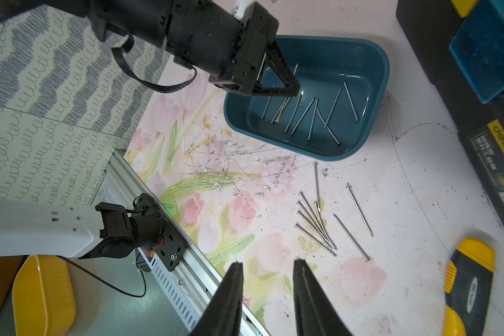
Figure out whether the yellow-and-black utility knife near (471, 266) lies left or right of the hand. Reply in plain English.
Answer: To grasp the yellow-and-black utility knife near (471, 266), the jaws have to slide right.
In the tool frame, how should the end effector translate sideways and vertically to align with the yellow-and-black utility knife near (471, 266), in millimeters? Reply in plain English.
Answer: The in-plane displacement from the gripper axis to the yellow-and-black utility knife near (471, 266) amounts to 232mm right and 106mm down.
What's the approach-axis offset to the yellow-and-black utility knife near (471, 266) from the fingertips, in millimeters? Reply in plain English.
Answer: For the fingertips to be even with the yellow-and-black utility knife near (471, 266), the arm must advance 82mm.
